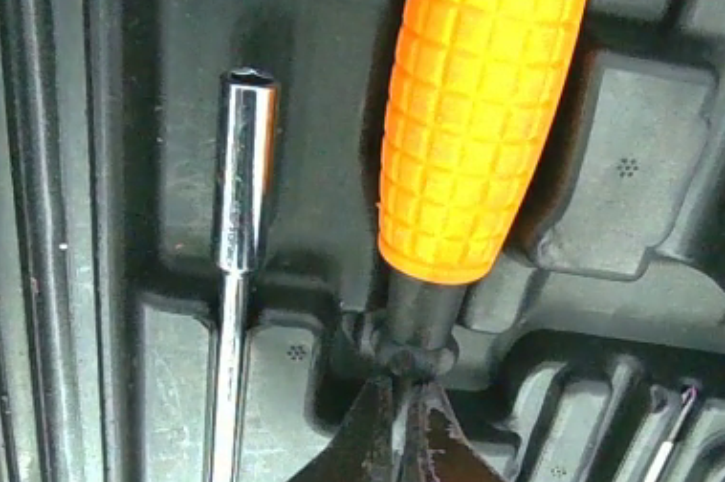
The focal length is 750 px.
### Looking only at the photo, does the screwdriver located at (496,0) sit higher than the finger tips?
yes

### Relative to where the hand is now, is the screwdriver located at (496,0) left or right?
right

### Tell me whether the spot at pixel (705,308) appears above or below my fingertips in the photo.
above

